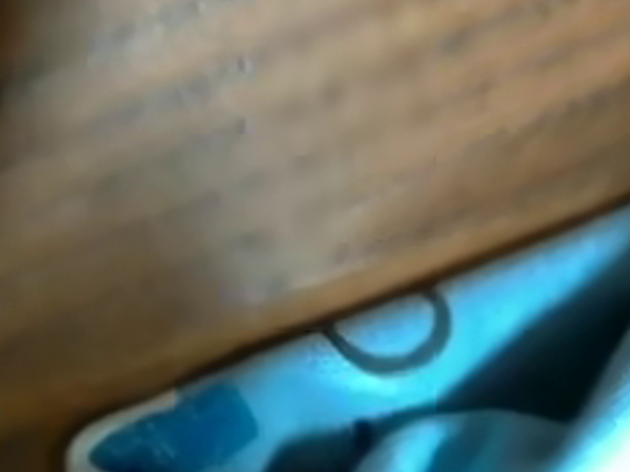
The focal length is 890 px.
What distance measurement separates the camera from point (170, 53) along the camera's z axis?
81 mm

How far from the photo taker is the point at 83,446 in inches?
3.64

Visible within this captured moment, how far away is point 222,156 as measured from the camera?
87mm

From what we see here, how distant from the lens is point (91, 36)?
0.078 metres

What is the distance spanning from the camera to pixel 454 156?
9.8 centimetres

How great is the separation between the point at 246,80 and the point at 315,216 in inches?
0.66

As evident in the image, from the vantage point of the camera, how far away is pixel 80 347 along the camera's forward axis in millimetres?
89

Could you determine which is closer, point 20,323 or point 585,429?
point 20,323

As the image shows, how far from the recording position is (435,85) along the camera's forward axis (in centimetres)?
9.4

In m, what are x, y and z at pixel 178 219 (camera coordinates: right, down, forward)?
(-0.014, -0.002, 0.088)

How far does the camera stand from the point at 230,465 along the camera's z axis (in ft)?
0.322

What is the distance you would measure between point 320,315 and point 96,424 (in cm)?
2.7

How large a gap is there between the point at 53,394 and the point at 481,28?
0.058 meters

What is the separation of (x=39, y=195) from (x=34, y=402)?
0.023 meters

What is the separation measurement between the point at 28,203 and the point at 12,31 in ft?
0.051

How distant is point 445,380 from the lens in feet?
0.348

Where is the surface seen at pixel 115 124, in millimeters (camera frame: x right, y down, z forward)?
(-19, -10, 82)

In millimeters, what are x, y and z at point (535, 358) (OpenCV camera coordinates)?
(27, 15, 110)
